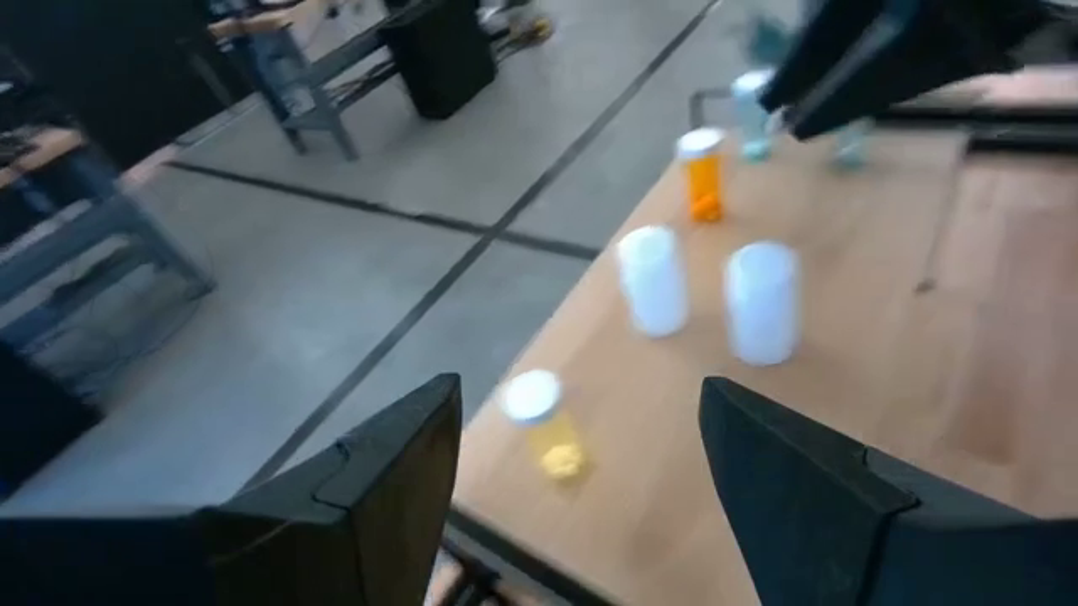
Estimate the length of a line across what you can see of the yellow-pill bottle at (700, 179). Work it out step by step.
Physical size ≈ 6.5 cm
Opposite edges: (700, 128), (700, 221)
Apparent size = 221 − 128 = 93 px
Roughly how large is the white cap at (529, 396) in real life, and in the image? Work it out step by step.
Physical size ≈ 2.7 cm
Opposite edges: (502, 396), (560, 396)
Apparent size = 560 − 502 = 58 px
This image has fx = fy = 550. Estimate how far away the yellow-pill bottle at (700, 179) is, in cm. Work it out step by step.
Distance = focal length × physical size ÷ apparent size = 550 × 6.5 ÷ 93 = 38.4 cm
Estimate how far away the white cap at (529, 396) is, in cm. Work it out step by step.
Distance = focal length × physical size ÷ apparent size = 550 × 2.7 ÷ 58 = 25.6 cm
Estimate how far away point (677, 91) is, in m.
2.793
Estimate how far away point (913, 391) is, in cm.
41.5
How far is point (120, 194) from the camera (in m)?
2.425
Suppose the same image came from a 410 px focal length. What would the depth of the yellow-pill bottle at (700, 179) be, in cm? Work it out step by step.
Distance = focal length × physical size ÷ apparent size = 410 × 6.5 ÷ 93 = 28.7 cm
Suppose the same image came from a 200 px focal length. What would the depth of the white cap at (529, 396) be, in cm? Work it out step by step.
Distance = focal length × physical size ÷ apparent size = 200 × 2.7 ÷ 58 = 9.3 cm
